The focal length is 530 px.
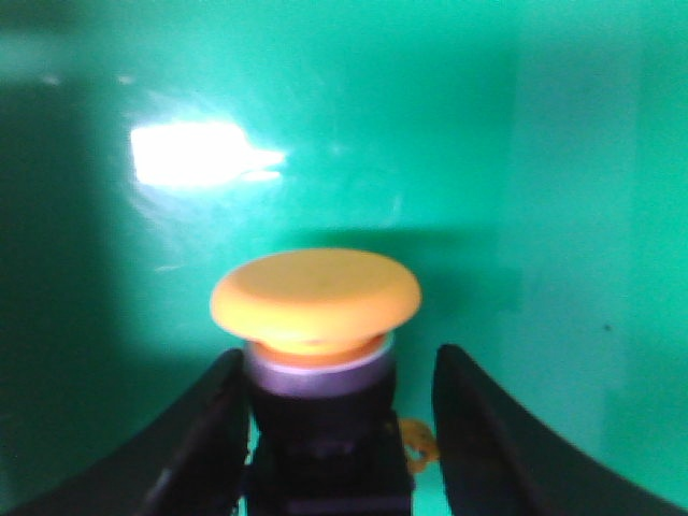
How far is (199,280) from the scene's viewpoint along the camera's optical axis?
0.139 metres

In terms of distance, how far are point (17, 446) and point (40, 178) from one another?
0.241 ft

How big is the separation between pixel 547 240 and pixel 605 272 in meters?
0.019

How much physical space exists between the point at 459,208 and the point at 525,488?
8.3cm

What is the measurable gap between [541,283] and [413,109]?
5.9 cm

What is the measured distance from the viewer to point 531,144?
13.9 cm

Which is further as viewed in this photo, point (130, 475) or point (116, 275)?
point (116, 275)

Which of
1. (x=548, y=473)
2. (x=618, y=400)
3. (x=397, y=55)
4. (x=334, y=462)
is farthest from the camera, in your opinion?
(x=618, y=400)

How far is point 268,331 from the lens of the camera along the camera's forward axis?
0.087 metres

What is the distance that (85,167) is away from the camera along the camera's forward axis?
0.430ft

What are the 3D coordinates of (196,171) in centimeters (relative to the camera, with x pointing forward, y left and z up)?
(13.3, 3.6, 1.9)

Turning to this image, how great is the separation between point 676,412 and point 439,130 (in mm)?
108

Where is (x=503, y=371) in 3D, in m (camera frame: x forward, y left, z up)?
(0.149, -0.046, -0.035)

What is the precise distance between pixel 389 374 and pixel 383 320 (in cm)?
1.2

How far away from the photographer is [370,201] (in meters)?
0.138

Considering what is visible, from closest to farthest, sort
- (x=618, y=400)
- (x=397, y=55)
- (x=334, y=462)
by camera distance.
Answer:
(x=334, y=462)
(x=397, y=55)
(x=618, y=400)

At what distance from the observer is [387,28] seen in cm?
13.0

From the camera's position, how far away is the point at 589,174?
0.142m

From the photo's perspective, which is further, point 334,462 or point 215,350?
point 215,350

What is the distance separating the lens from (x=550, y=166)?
0.140 metres

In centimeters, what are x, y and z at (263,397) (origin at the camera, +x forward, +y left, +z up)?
(9.4, 1.4, -2.7)

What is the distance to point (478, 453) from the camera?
7.5 centimetres

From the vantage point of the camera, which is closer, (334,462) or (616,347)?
(334,462)
